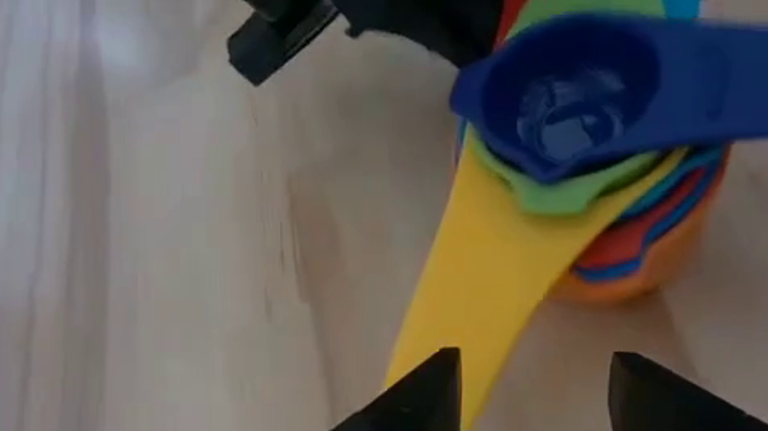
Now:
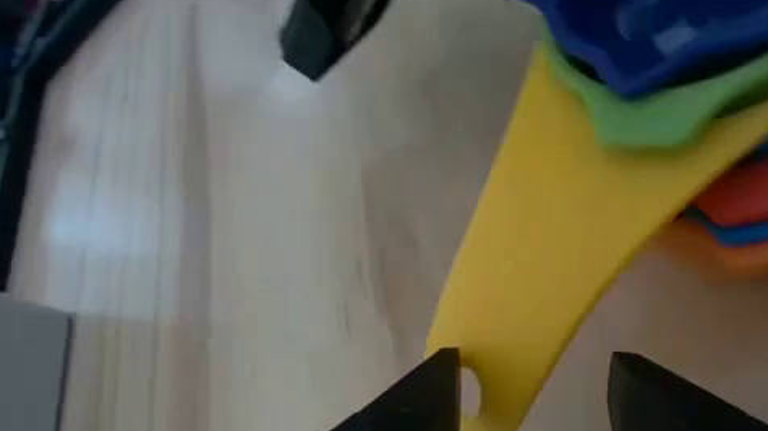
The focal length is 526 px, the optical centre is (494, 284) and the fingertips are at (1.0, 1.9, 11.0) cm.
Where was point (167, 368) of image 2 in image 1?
[46, 355]
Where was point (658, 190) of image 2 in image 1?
[561, 245]
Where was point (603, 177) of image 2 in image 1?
[523, 234]
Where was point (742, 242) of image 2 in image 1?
[595, 281]
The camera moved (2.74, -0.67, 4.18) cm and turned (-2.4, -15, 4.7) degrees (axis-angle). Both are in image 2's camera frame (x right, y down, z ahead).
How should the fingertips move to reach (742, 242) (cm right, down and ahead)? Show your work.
Match in image 1: (595, 281)
Lens distortion: too large to triangulate
Estimated depth ≈ 10.2 cm
Right of the camera = (x - centre x) × depth / focal length = (742 - 494) × 10.2 / 526 = 4.8 cm
Down from the camera = (y - centre y) × depth / focal length = (242 - 284) × 10.2 / 526 = -0.8 cm
Offset = (right, down, depth) - fingertips = (4.8, -0.8, 10.2) - (1.0, 1.9, 11.0) = (3.8, -2.7, -0.8) cm
Between the fingers? no
